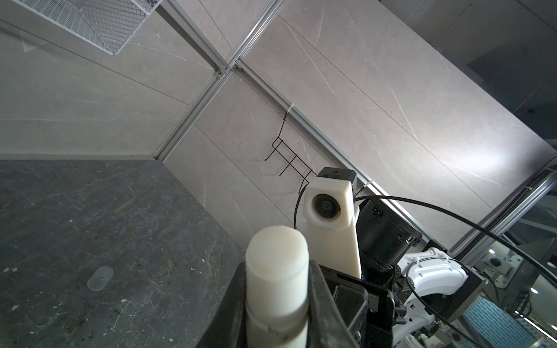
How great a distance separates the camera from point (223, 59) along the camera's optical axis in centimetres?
70.3

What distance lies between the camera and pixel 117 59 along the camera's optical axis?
438 mm

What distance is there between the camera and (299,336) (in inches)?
2.81

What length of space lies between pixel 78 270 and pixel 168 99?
0.482 metres

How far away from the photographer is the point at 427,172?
0.663 metres

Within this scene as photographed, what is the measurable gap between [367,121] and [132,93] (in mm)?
728

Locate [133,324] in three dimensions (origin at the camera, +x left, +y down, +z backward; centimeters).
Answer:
(24.0, 24.7, -32.0)

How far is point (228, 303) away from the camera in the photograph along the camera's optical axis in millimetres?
71

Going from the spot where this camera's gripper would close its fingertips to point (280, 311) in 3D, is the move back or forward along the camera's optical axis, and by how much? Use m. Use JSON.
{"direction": "back", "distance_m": 0.028}

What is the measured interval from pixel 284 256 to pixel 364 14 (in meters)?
0.859

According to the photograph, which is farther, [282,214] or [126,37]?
[282,214]

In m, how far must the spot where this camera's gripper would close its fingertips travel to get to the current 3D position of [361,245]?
0.153

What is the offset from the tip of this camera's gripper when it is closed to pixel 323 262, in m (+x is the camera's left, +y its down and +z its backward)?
(-0.041, 0.031, -0.079)

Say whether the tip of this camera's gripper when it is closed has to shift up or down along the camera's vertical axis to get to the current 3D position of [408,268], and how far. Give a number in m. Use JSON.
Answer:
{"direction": "down", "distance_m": 0.105}

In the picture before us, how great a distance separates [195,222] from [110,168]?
27.2 centimetres

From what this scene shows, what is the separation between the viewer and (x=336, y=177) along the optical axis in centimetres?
15.3

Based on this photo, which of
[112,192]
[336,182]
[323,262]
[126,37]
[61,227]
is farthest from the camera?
[112,192]

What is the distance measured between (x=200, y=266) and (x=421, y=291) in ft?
1.585

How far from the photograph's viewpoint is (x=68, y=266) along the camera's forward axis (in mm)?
316

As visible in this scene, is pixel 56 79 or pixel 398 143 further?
pixel 398 143

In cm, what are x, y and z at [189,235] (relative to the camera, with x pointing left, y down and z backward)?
(25.8, 19.2, -56.6)

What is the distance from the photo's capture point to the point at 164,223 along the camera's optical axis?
52.9 cm

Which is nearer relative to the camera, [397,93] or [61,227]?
[61,227]

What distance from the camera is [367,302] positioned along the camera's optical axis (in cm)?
13.9

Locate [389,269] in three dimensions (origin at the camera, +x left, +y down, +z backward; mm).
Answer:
(-122, 107, -213)

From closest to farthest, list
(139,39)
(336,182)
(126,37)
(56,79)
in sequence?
(336,182) → (126,37) → (56,79) → (139,39)

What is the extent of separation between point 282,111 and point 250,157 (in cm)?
20.4
